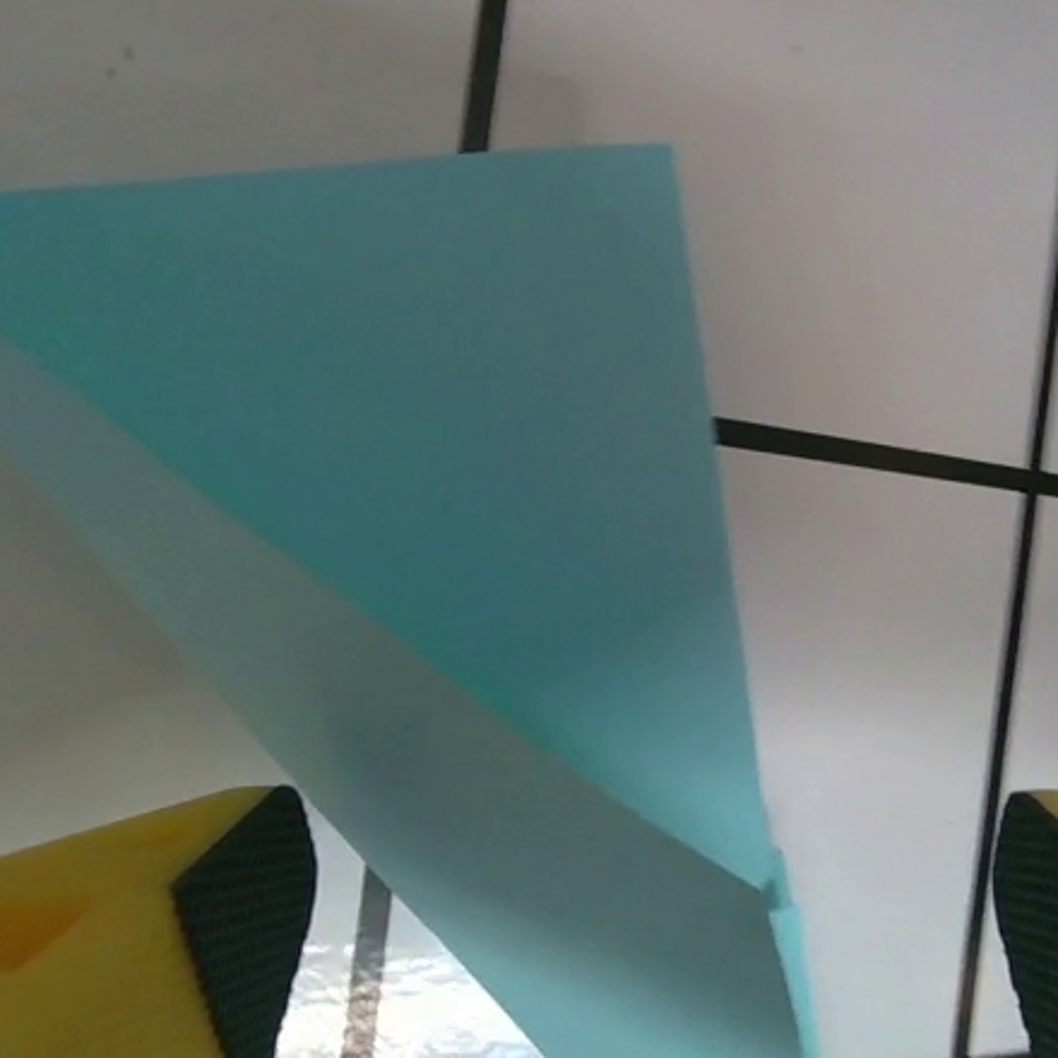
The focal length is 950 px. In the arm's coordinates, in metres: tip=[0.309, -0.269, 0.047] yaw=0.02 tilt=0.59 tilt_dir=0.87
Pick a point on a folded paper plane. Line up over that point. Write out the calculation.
Folded paper plane: pixel (429, 551)
Spot straight below the gripper: (543, 738)
Error right in the picture ≈ -0.015 m
Error up in the picture ≈ 0.025 m
Picture right, in the arm's axes = (cos(yaw), sin(yaw)) = (cos(0.02), sin(0.02)) = (1.000, 0.020)
Picture up, in the arm's axes = (-sin(yaw), cos(yaw)) = (-0.020, 1.000)
Move = error right × picture right + error up × picture up = -0.015 × (1.000, 0.020) + 0.025 × (-0.020, 1.000) = (-0.015, 0.025) m
New position = tip + move = (0.309, -0.269) + (-0.015, 0.025) = (0.294, -0.244) m
Distance to move = √((-0.015)² + 0.025²) = 0.029 m
Lined up to begin with (within 0.02 m)? 0.029 ≥ 0.02, so no
